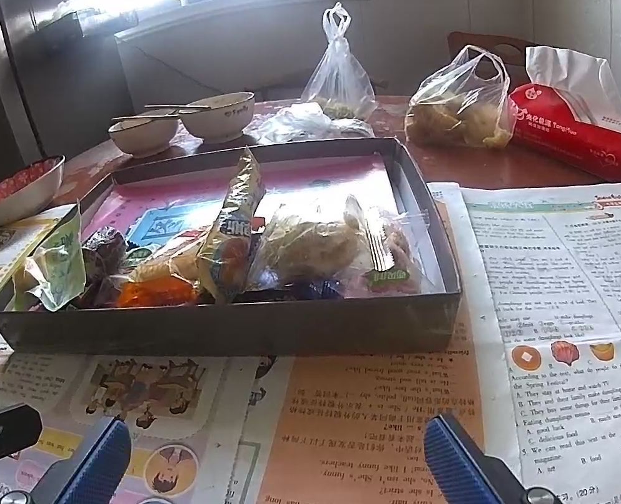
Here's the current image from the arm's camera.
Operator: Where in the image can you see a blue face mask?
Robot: I can't see the blue face mask here.
